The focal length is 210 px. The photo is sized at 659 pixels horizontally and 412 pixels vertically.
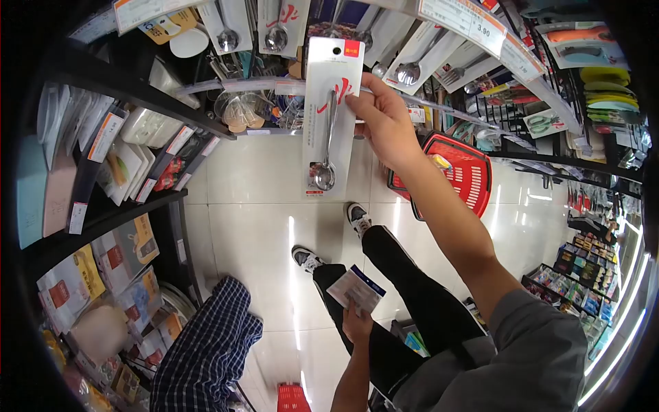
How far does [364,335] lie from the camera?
1.637 ft

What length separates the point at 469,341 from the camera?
1.150 feet

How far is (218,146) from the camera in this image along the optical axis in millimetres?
808

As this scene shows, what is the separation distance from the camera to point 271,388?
1137 millimetres

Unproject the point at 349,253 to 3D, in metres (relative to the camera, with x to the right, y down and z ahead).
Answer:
(0.061, 0.231, 1.023)

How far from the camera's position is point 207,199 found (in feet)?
2.731

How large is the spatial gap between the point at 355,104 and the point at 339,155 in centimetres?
7.4

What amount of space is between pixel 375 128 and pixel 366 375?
52.6 centimetres

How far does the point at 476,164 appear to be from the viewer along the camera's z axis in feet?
2.673

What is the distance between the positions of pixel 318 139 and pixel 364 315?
514 mm

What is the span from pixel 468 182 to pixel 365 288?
0.723 meters

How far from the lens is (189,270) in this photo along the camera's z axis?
2.525 ft

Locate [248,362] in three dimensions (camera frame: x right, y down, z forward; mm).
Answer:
(-599, 1059, 1044)

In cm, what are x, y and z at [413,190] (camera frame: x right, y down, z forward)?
(10.4, -2.2, 27.2)

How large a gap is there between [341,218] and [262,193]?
39.2 centimetres

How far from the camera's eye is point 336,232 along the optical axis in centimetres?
104.8

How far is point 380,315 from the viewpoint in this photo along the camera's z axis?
1.170m

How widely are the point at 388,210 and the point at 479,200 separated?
466 mm
